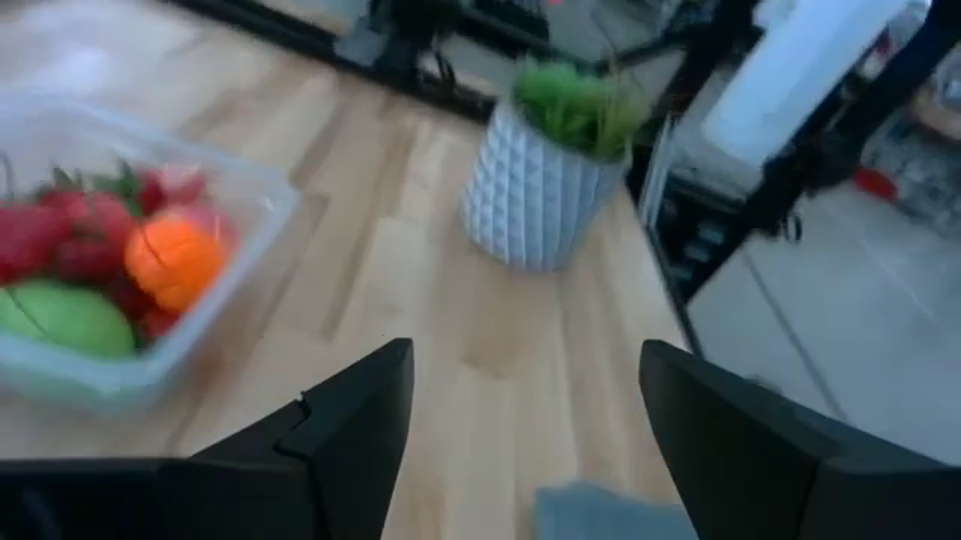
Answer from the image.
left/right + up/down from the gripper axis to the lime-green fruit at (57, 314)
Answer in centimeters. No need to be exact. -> left: 20 cm; down: 3 cm
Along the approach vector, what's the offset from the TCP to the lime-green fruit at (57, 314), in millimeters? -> 93 mm
